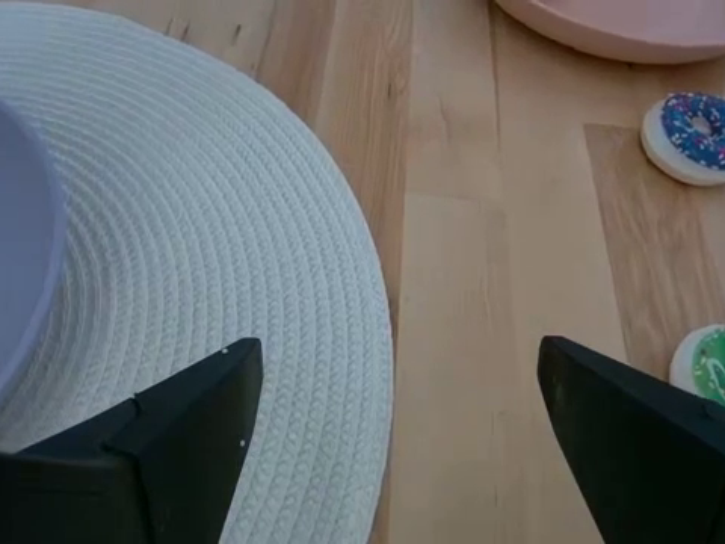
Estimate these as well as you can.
Input: Distance of pixel [526, 180] relative to pixel [304, 437]? Measure in cm. Tell me briefly.
Output: Between pixel [304, 437] and pixel [526, 180], the distance is 14.6 cm.
Input: Note to self: check how much farther pixel [526, 180] is from the camera than pixel [580, 449]. Measure in cm. Answer in a sentence.
Output: From the camera, pixel [526, 180] is more distant than pixel [580, 449] by 12.9 cm.
Input: Relative to pixel [304, 437], how far back does pixel [15, 147] sit? Measure in cm. Answer in a sentence.
Output: The distance from the camera to pixel [15, 147] minus the distance to pixel [304, 437] comes out to 3.3 cm.
Input: Measure how far pixel [580, 449] and pixel [15, 147] are from each other. Measure in cm. Tell me briefly.
Output: Straight-line distance, pixel [580, 449] to pixel [15, 147]: 21.6 cm.
Input: What's the z-distance of pixel [574, 171] from the camera? Measure in cm. Tell me briefly.
Output: The depth of pixel [574, 171] is 22.4 cm.
Input: What depth would a depth sensor at the camera report for pixel [9, 435]? Measure in cm. Tell me briefly.
Output: The distance from the camera to pixel [9, 435] is 14.8 cm.
